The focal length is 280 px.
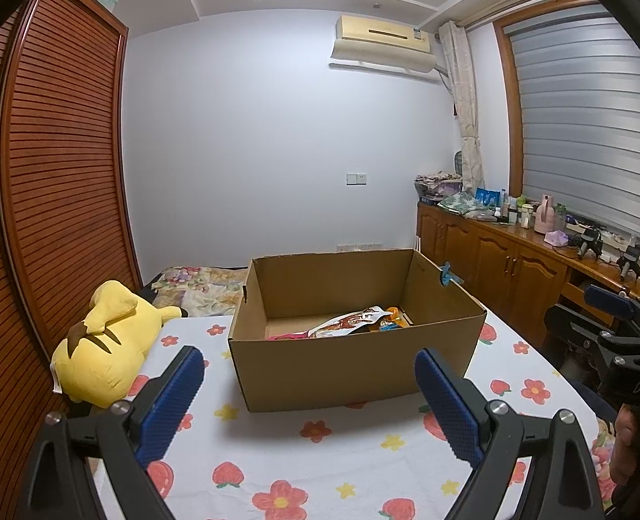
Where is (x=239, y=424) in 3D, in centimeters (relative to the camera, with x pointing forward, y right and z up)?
(28.5, -9.8, -20.3)

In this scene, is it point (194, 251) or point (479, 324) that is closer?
point (479, 324)

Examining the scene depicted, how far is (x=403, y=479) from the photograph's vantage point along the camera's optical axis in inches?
8.25

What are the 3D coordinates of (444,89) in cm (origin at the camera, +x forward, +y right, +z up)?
(202.3, 116.9, 160.7)

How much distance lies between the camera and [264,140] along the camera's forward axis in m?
1.935

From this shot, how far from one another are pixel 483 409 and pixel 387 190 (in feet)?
7.692

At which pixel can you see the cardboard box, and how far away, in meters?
[349, 360], 0.282 meters

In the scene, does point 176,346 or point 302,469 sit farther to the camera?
point 176,346

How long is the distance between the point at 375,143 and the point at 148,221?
1.980 m

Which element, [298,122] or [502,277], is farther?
[298,122]

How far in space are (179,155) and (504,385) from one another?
7.456 feet

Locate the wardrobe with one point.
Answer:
(44, 199)

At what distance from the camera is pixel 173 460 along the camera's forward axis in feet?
0.719

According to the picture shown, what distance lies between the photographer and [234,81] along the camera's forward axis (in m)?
1.724

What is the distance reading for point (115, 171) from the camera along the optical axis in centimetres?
93.2

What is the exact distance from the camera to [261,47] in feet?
5.461

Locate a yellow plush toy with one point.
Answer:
(102,347)

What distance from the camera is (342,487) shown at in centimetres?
20.7

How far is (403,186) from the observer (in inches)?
89.40

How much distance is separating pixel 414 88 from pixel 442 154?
0.653 m
